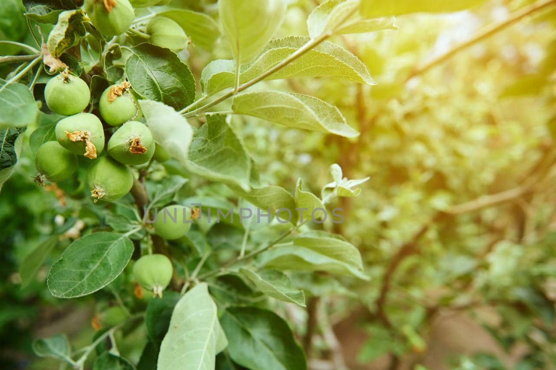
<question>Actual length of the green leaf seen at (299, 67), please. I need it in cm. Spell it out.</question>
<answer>Seven centimetres</answer>
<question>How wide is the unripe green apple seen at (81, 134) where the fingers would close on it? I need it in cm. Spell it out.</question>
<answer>Two centimetres</answer>
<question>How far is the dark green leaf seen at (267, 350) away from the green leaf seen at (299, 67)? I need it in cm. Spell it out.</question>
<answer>Sixteen centimetres</answer>
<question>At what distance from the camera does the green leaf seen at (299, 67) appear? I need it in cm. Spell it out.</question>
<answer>Eighteen centimetres</answer>
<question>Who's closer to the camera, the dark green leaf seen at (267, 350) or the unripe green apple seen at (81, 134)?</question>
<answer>The unripe green apple</answer>
